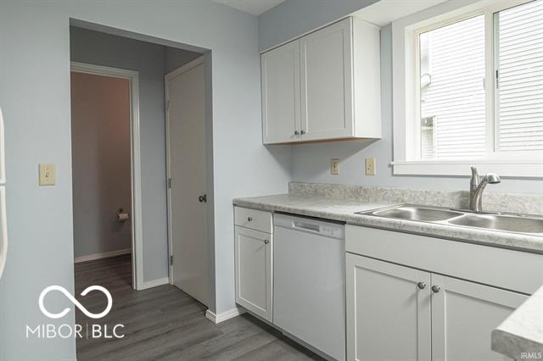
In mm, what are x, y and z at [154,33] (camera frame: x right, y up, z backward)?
(-758, 957, -2277)

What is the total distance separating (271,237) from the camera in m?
2.34

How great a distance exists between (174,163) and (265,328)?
170 centimetres

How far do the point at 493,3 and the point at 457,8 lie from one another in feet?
0.56

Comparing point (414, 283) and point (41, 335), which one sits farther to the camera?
point (41, 335)

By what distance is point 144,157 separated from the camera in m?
3.31

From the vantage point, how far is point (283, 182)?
118 inches

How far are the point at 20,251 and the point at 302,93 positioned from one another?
1.93 m

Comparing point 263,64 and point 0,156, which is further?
point 263,64

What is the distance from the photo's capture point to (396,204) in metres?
2.18

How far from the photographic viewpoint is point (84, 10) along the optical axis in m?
2.01

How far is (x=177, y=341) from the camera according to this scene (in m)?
2.31

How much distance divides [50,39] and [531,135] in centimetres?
260

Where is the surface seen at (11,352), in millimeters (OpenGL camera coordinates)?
(-1318, -871, -1775)

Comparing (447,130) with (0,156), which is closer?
(0,156)

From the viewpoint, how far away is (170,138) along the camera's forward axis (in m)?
3.35

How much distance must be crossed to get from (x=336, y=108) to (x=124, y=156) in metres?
3.45

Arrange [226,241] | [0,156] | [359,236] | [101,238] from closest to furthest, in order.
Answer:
[0,156] < [359,236] < [226,241] < [101,238]

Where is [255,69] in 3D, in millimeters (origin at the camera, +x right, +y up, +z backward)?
(-127, 900, -2826)

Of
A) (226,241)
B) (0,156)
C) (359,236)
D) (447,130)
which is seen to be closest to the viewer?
(0,156)

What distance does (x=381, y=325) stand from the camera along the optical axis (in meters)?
1.68

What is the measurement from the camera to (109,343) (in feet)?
7.57

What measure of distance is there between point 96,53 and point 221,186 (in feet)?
5.65
